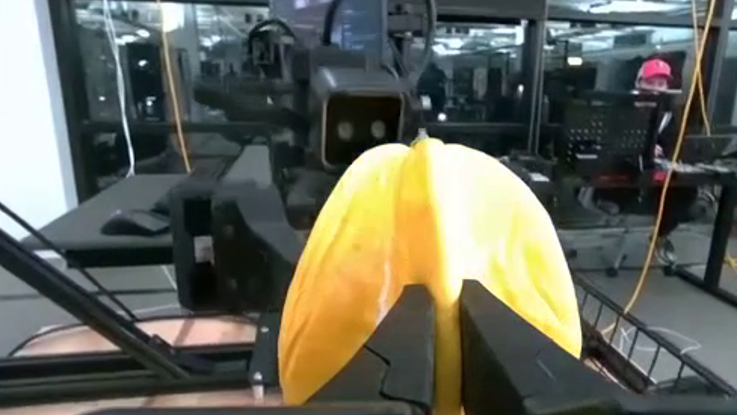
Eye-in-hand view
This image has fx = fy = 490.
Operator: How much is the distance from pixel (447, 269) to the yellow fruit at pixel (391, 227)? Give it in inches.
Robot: 0.9in
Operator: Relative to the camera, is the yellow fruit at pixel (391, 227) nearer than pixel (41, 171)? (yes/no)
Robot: Yes
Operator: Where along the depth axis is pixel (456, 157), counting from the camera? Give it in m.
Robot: 0.127m
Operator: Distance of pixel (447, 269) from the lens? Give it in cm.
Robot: 10.0cm
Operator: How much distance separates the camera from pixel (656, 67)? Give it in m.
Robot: 3.329m
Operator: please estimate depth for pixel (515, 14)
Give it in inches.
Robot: 132.8in
